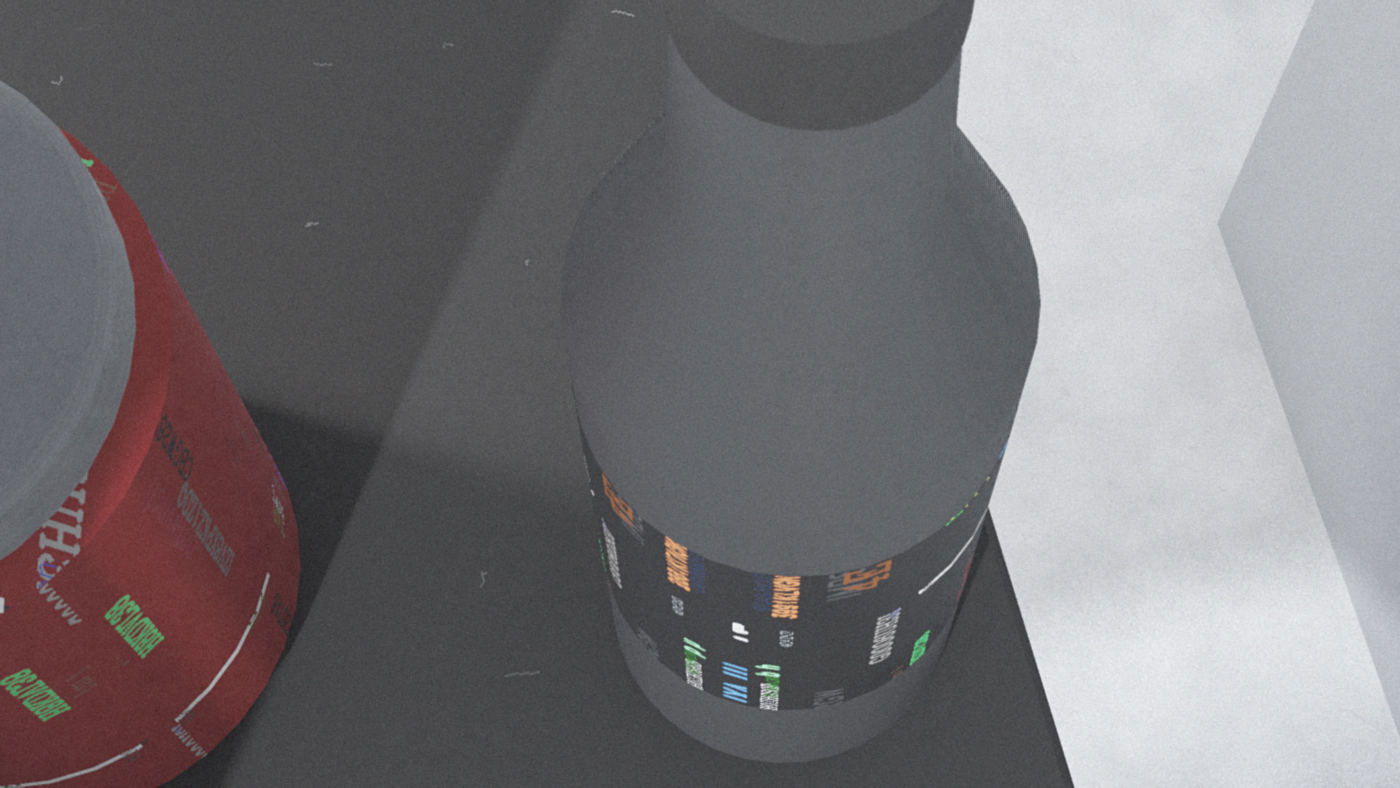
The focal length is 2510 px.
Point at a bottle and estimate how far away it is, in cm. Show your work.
Pixel: (796, 367)
Edge pixels: (572, 381), (1025, 381)
Size in pixels = 1025 - 572 = 453 px
Physical size ≈ 5.5 cm
Depth = focal length * physical size / size in pixels = 2510 * 5.5 / 453 = 30.5 cm
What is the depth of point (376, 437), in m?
0.454
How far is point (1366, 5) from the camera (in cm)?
106.6
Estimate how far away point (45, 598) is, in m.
0.332
